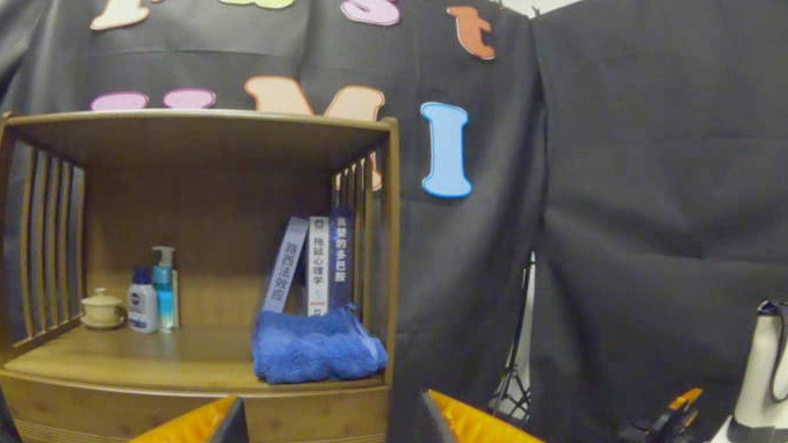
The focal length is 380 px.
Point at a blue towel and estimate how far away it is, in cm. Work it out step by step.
Pixel: (322, 347)
Edge pixels: (252, 348), (378, 340)
Size in pixels = √((378 − 252)² + (348 − 340)²) = 126 px
Real size ≈ 16.4 cm
Depth = focal length × real size / size in pixels = 380 × 16.4 / 126 = 49.5 cm
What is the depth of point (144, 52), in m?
0.724
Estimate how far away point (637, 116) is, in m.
0.755
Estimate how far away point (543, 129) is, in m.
1.060
